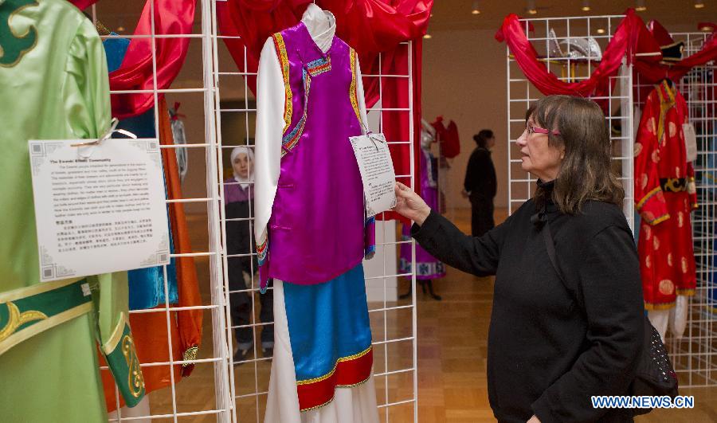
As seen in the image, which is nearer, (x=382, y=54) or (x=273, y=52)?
(x=273, y=52)

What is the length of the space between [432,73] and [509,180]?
11.4m

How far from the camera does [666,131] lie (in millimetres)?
3854

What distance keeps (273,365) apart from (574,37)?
2.50 metres

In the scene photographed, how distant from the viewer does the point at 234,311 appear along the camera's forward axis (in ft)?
15.0

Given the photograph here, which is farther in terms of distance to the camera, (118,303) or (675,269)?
(675,269)

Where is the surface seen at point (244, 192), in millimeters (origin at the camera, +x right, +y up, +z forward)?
(-762, 128, 4289)

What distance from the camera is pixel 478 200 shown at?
7703mm

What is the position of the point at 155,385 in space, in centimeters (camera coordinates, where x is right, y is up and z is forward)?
(-66, -57, 211)

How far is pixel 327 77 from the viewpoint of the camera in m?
1.93

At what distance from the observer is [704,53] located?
388 cm

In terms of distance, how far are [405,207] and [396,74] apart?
53 centimetres

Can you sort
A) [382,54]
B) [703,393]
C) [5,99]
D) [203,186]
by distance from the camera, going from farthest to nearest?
[203,186], [703,393], [382,54], [5,99]

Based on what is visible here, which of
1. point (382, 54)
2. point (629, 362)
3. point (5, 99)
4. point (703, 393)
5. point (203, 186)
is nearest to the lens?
point (5, 99)

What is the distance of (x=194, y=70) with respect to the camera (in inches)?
504

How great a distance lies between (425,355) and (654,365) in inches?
119

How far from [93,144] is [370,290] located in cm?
484

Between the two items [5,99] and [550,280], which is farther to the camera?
[550,280]

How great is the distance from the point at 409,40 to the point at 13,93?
1.49 m

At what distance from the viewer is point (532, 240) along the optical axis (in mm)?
1834

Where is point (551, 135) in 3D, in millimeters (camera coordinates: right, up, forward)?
(542, 212, 1806)

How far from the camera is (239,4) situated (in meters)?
1.83

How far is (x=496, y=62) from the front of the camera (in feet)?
47.3
